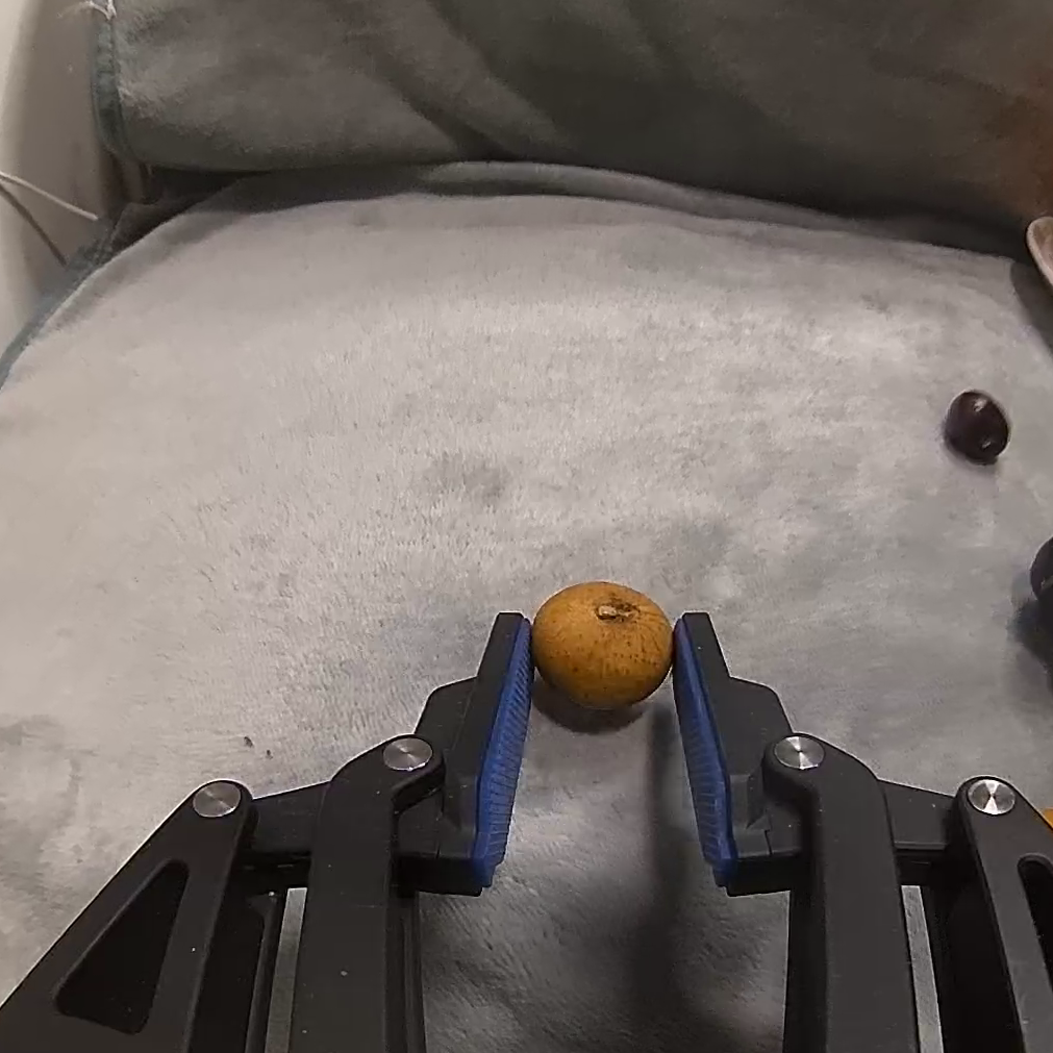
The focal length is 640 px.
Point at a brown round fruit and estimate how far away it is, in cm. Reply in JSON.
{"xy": [603, 646], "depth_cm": 10.8}
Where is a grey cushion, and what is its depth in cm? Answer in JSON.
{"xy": [304, 422], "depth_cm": 16.7}
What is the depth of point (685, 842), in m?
0.107
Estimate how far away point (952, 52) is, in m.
0.207
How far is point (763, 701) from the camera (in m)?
0.093
